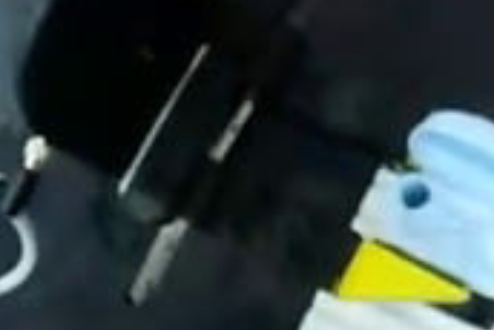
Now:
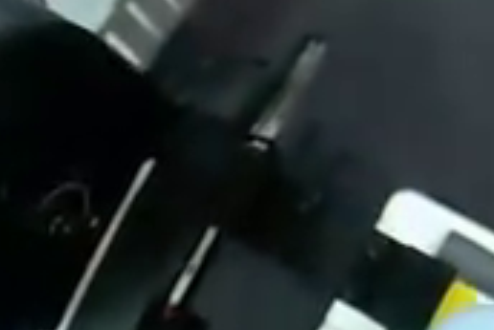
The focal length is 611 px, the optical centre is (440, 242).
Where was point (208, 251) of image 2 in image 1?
[247, 114]
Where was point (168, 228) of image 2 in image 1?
[218, 93]
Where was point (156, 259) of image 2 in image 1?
[209, 115]
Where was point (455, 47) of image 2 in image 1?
[446, 12]
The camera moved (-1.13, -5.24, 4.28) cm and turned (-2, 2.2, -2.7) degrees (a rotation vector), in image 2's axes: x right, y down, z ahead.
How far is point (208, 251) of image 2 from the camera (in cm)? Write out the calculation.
Same point in image 1: (247, 114)
Lens distortion: too large to triangulate
Depth ~ 13.9 cm
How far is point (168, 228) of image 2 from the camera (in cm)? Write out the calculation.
Same point in image 1: (218, 93)
Lens distortion: too large to triangulate
Depth ~ 12.9 cm
